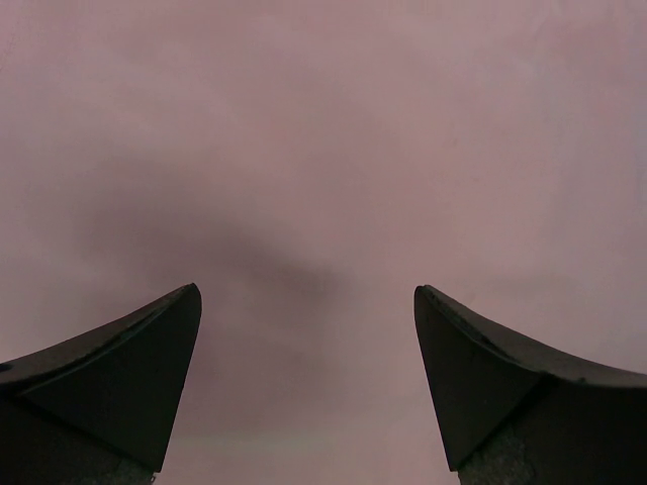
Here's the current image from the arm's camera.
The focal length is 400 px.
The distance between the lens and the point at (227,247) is 19.4 centimeters.
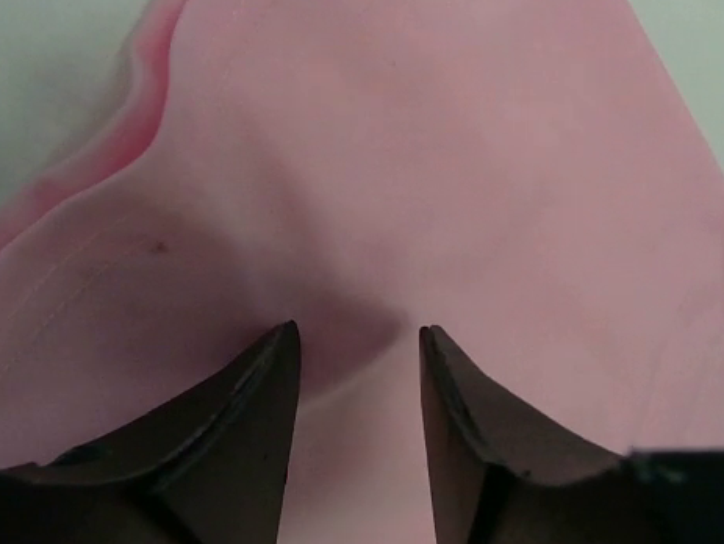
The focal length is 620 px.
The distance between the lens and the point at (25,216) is 11.8 centimeters.
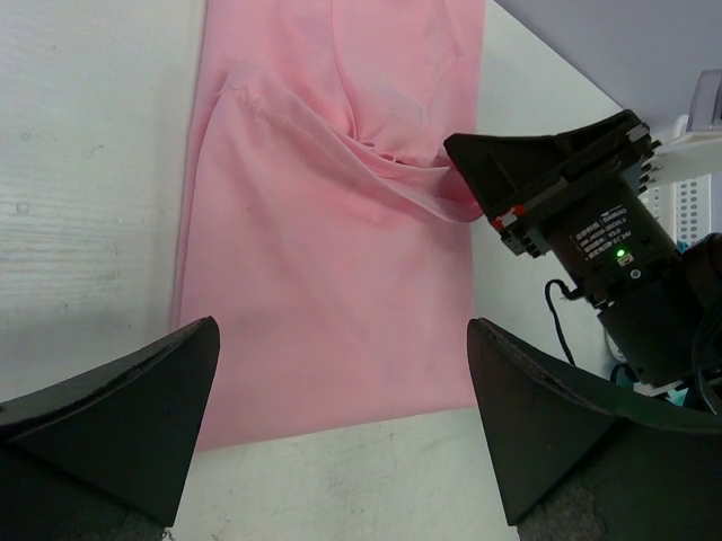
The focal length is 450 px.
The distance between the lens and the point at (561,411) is 8.1 centimeters.
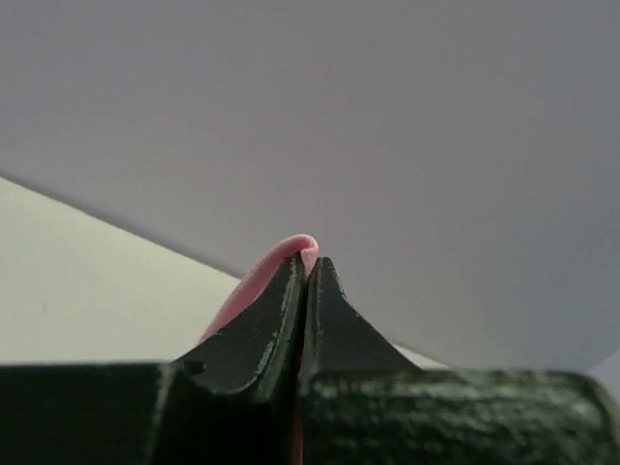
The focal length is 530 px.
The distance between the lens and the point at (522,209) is 78.9 centimeters.
